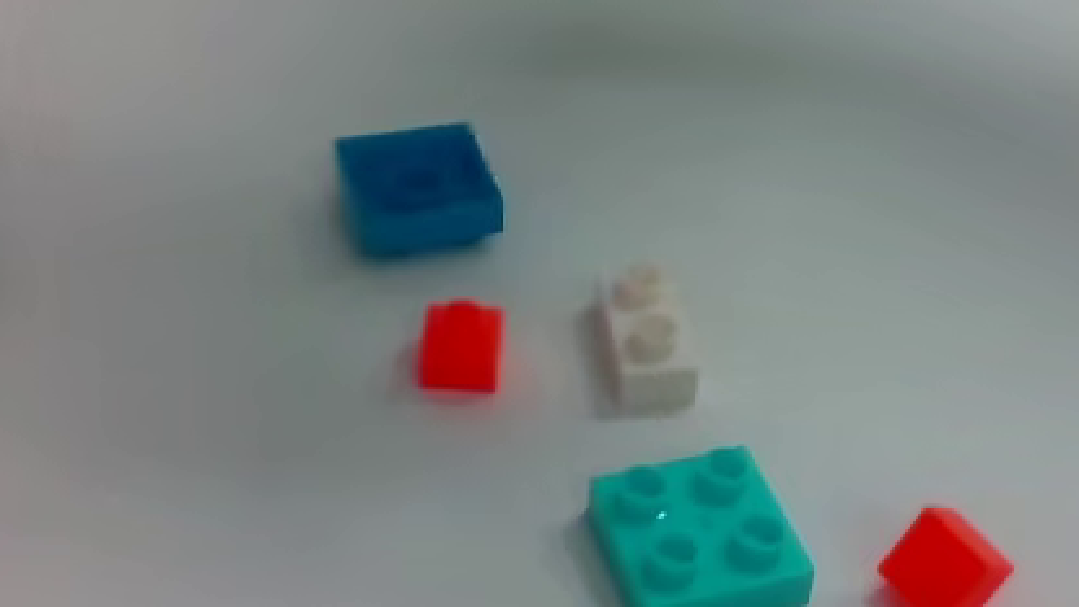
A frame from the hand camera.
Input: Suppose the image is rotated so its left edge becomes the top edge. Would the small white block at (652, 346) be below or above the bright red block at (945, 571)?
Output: above
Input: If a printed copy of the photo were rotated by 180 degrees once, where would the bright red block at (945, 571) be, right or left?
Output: left
